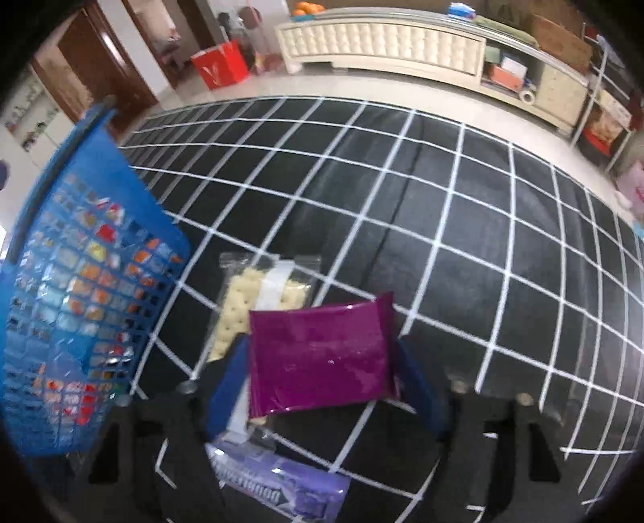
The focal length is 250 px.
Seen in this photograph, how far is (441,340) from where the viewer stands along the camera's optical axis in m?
0.118

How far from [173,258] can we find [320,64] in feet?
5.754

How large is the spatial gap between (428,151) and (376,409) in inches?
7.50

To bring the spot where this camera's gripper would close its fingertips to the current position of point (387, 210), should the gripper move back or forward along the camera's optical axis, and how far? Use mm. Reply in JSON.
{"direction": "forward", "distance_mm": 26}

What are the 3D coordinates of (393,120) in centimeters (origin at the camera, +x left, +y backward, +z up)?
(-6.7, -19.4, 14.5)

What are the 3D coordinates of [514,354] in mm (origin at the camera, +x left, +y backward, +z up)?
(-110, -104, -47)

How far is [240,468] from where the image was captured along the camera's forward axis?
90 millimetres

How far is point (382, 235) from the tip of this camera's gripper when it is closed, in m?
0.073

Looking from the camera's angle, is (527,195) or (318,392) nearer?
(318,392)

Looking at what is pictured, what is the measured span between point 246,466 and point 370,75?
1568 mm

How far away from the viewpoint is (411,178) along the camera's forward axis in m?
0.163

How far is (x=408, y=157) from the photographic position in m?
0.172

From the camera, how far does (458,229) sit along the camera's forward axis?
14.1cm

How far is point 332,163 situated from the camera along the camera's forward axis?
18.2 cm

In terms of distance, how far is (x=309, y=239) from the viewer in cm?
15.8

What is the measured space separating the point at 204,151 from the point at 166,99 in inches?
112.41

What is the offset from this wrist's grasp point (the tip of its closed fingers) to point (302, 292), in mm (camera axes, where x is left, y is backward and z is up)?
(12, -3, 26)

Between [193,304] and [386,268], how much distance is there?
13.2 centimetres

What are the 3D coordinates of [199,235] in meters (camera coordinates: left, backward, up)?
(0.100, -0.180, 0.031)

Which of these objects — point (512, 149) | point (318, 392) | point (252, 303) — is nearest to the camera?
point (318, 392)

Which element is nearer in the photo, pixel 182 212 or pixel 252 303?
pixel 252 303

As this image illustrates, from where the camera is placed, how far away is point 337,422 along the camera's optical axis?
0.112 metres

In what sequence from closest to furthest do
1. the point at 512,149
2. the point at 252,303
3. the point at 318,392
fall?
the point at 318,392, the point at 252,303, the point at 512,149

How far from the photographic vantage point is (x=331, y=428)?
0.365 feet

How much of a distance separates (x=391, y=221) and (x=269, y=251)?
3.24 inches

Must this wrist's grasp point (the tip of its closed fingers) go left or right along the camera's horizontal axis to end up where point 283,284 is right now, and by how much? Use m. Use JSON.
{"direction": "left", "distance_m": 0.022}
